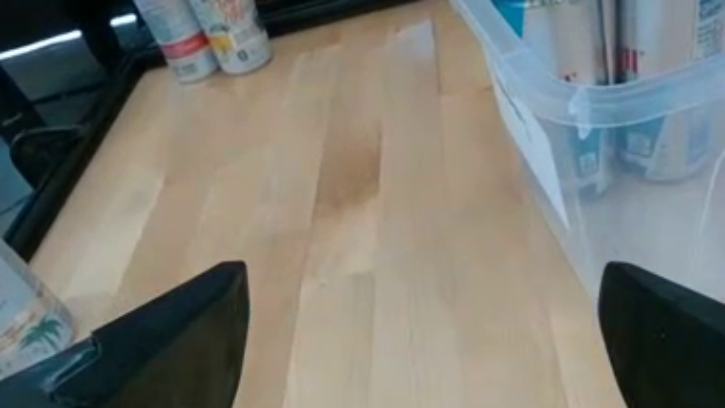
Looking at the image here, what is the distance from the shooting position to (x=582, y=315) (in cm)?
31.2

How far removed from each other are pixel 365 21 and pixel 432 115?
201 millimetres

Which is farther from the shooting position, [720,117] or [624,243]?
[624,243]

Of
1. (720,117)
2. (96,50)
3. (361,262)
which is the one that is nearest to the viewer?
(720,117)

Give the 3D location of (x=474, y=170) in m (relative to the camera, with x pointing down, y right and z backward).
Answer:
(-0.022, 0.075, -0.416)

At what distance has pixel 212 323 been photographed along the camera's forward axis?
8.8 cm

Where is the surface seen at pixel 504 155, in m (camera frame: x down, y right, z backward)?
(-0.033, 0.096, -0.418)

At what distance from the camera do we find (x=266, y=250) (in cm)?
41.6

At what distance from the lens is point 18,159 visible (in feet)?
1.919

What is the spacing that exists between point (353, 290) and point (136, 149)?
303mm

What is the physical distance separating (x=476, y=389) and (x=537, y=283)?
0.070 m

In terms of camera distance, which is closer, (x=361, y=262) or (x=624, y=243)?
(x=624, y=243)

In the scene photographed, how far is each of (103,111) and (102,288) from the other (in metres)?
0.252

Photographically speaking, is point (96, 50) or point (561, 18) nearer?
point (561, 18)

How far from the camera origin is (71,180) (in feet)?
1.807

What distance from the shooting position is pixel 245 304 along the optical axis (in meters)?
0.106

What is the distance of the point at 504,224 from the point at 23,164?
0.465 metres

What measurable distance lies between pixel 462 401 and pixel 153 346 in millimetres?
248

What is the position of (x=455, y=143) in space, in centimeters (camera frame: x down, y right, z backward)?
(-4.3, 6.6, -44.2)

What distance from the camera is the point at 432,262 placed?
368 mm

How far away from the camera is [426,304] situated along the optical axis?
34.6 cm

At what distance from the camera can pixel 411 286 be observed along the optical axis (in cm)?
35.9

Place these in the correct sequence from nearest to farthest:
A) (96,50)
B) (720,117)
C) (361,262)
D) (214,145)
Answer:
(720,117) → (361,262) → (214,145) → (96,50)
